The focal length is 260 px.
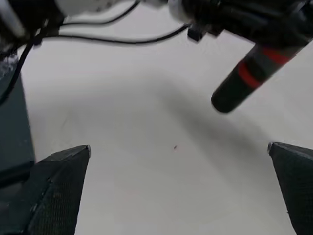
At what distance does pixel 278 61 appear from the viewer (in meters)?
0.23

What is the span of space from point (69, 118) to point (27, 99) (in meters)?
0.08

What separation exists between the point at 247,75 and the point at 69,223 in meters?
0.22

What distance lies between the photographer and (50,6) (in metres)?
0.26

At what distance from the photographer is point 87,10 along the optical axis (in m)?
0.27

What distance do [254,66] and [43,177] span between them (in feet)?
0.72

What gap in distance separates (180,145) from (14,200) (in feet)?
0.97

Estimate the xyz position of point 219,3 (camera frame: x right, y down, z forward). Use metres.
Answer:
(0.053, -0.097, 0.226)

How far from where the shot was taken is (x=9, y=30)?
262 mm

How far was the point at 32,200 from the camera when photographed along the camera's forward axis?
61mm

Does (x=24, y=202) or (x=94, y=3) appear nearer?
(x=24, y=202)

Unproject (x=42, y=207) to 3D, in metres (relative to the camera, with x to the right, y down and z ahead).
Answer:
(-0.027, 0.021, 0.060)

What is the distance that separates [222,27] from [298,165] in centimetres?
18.2

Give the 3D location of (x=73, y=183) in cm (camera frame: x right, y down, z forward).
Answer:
(-2.7, 2.1, 8.2)

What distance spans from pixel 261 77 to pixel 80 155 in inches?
8.05

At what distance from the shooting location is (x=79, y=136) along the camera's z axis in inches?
13.79

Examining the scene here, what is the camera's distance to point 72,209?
0.266ft

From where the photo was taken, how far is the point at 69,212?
78 mm

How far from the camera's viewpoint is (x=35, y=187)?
0.212ft
